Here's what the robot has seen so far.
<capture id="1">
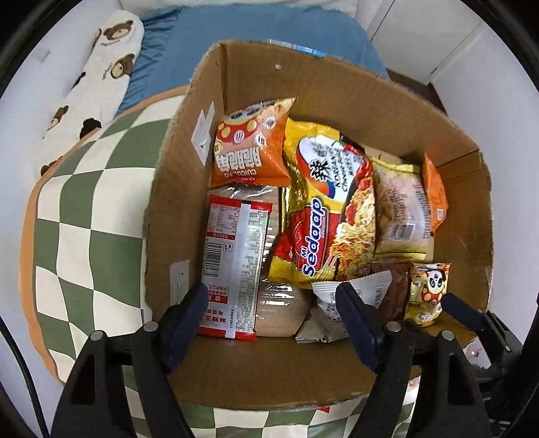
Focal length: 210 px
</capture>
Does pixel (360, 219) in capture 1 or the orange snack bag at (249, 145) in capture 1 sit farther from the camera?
pixel (360, 219) in capture 1
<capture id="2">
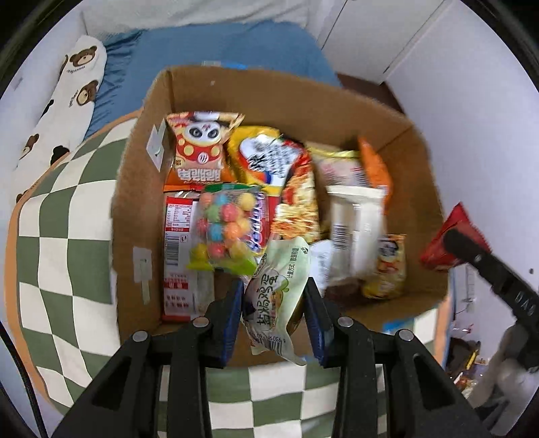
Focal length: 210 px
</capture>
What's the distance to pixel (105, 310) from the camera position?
roughly 0.170 m
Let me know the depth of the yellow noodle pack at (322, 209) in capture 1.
roughly 0.168 m
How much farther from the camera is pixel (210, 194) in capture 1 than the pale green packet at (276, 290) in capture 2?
0.091 m
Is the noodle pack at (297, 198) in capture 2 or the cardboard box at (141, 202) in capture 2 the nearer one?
the cardboard box
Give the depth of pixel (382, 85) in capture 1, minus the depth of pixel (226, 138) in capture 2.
-0.064 m
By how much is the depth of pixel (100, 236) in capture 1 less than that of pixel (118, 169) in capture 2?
0.029 m
